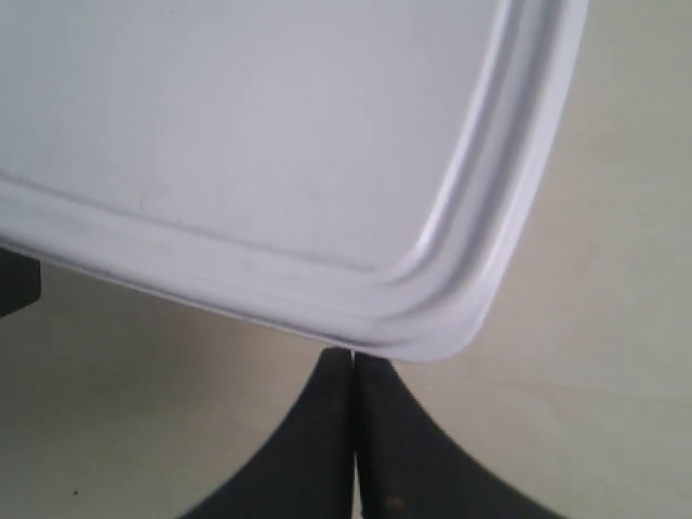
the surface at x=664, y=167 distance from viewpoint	0.158 meters
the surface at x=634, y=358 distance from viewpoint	0.151 meters
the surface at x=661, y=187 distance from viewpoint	0.157 meters
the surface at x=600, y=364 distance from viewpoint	0.153 meters
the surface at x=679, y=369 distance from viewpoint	0.148 meters
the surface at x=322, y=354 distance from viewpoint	0.114 meters
